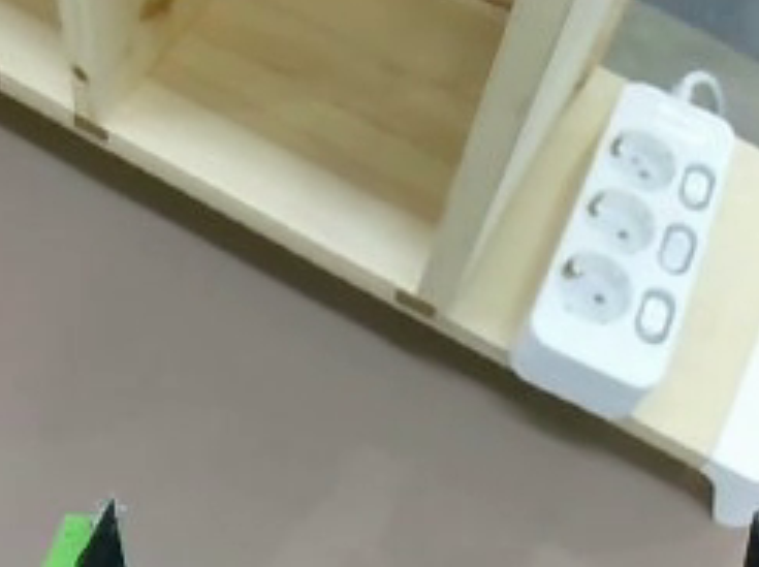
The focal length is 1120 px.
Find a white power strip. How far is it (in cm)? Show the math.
Pixel: (596, 342)
Edges: (568, 225), (696, 278)
Apparent size = √((696 − 568)² + (278 − 225)²) = 139 px
True size ≈ 6.9 cm
Depth = focal length × true size / apparent size = 1120 × 6.9 / 139 = 55.6 cm
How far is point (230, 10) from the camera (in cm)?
60.6
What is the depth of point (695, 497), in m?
0.576
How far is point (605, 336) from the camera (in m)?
0.514
